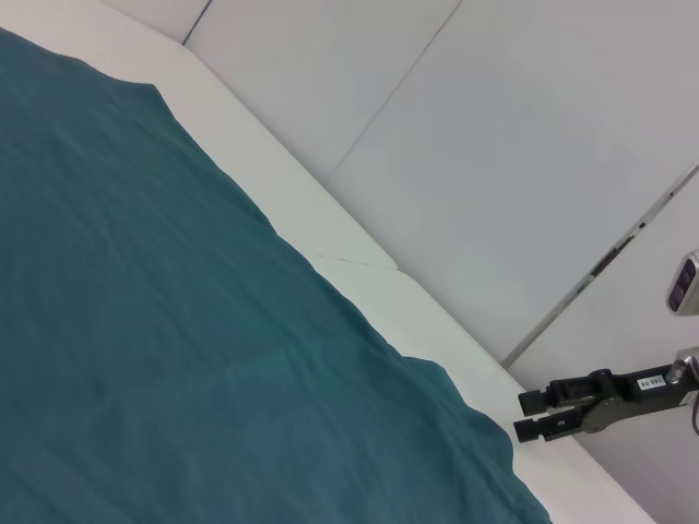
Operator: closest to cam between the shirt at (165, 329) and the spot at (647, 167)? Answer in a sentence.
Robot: That's the shirt at (165, 329).
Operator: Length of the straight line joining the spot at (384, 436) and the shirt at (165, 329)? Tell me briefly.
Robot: About 17.6 cm.
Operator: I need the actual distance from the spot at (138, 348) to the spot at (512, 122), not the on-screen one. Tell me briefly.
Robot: 64.1 cm
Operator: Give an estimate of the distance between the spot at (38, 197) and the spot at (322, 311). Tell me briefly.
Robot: Close to 24.6 cm.
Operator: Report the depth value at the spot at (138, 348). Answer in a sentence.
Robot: It's 37.1 cm away.
